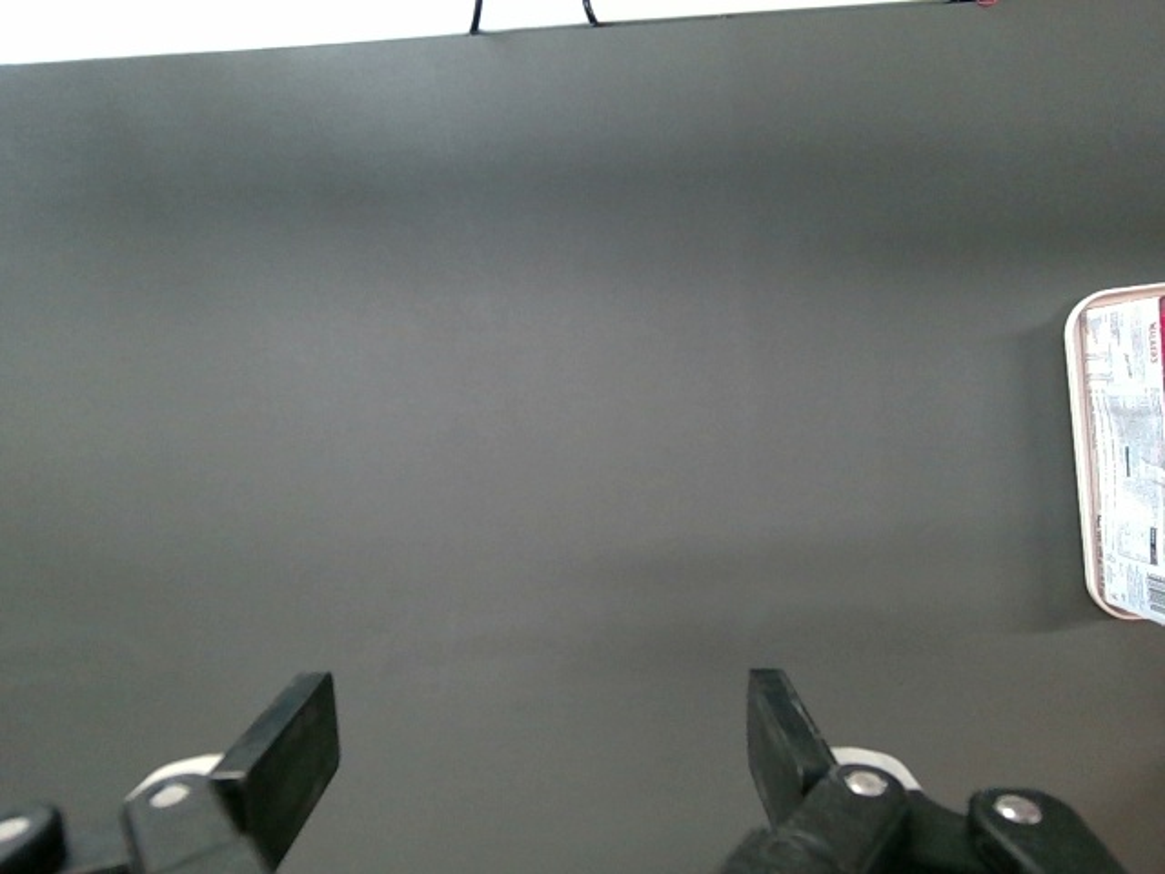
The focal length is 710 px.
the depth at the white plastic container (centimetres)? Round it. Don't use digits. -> fifty-three centimetres
